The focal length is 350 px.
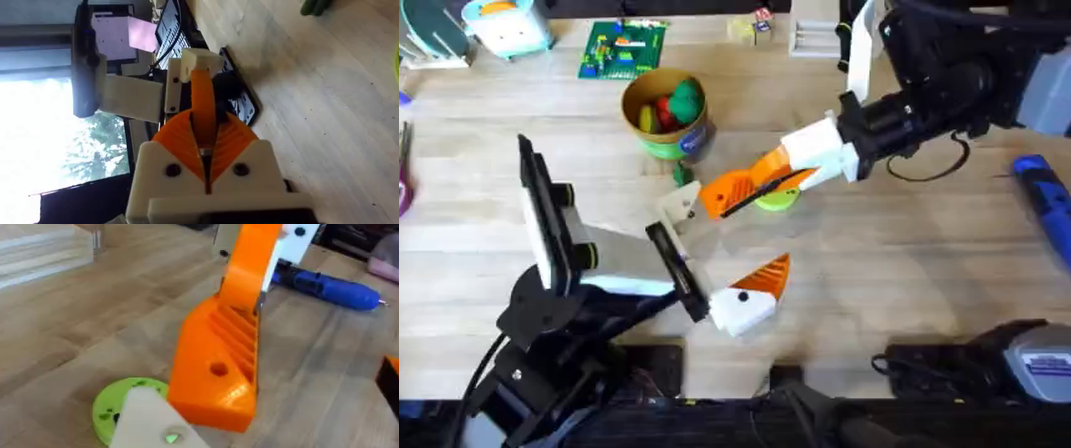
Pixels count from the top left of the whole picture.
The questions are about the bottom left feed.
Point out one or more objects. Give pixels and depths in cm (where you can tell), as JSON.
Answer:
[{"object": "lime-green disc", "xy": [117, 404]}, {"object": "blue screwdriver", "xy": [328, 287], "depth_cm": 65.6}, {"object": "wooden block", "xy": [12, 244], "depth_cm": 55.9}]

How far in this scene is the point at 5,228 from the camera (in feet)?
1.941

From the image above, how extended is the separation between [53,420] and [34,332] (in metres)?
0.158

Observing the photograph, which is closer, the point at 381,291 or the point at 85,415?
the point at 85,415

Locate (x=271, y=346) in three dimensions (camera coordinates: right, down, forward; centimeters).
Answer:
(10.8, 1.7, 51.8)

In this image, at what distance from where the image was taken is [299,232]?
0.256 metres

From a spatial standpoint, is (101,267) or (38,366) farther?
(101,267)

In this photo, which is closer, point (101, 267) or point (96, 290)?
point (96, 290)

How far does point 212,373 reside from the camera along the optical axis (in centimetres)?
14.4

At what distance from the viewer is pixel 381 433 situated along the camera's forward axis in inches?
15.80

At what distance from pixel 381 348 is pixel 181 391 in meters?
0.524

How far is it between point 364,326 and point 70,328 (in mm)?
488

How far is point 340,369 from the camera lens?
49.7 cm

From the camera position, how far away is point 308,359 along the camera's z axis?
1.660 ft

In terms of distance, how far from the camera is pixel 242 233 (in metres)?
0.186

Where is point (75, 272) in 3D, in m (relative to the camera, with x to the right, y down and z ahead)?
(-0.213, -0.110, 0.621)

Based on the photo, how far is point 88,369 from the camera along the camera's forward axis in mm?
424

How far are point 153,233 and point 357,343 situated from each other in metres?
0.514
